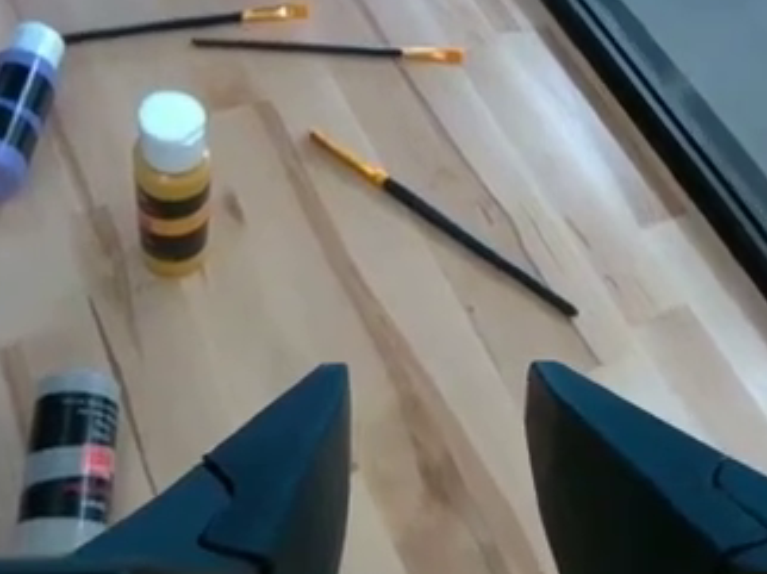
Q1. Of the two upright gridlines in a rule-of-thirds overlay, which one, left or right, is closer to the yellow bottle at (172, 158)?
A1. left

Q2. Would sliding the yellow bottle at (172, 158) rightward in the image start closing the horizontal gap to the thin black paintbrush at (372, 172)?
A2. yes

